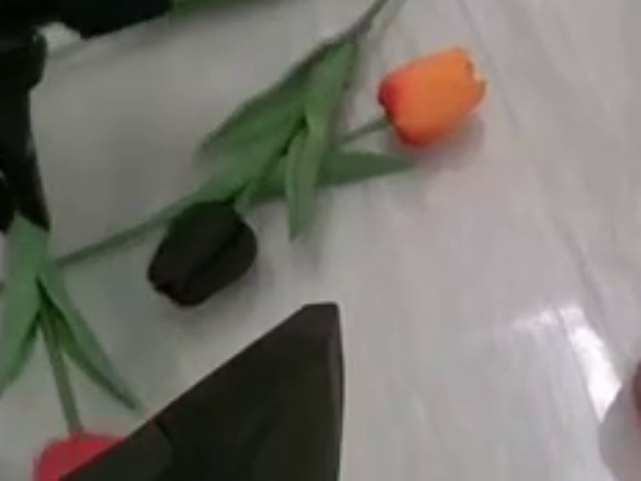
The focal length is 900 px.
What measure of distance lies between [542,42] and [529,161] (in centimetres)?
6.3

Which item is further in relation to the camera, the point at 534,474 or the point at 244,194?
the point at 244,194

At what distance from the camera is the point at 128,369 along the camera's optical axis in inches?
14.84

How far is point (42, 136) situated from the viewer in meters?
0.428

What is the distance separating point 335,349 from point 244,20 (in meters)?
0.361

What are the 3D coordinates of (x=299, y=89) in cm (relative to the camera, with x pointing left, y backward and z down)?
(0.8, -40.1, -6.7)

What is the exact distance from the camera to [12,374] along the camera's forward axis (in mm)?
370

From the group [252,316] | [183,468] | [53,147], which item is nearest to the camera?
[183,468]

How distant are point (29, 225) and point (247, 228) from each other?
8.3 centimetres

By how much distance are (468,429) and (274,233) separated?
116mm

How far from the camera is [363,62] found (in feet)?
1.371

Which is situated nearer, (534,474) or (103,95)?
(534,474)

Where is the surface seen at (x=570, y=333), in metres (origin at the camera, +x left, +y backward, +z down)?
(-0.101, -0.354, 0.037)

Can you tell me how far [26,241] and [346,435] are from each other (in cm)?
14.5

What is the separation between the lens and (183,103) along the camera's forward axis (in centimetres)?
42.3

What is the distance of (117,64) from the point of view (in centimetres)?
43.7

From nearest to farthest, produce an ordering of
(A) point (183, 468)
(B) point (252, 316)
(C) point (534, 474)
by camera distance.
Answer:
(A) point (183, 468) → (C) point (534, 474) → (B) point (252, 316)

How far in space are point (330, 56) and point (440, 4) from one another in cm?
6.5

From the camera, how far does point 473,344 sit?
35.9 cm

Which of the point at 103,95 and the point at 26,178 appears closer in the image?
the point at 26,178

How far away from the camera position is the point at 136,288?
1.276 feet

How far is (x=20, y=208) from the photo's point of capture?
0.360 meters

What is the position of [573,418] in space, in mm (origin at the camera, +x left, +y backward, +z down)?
(-98, -341, 68)
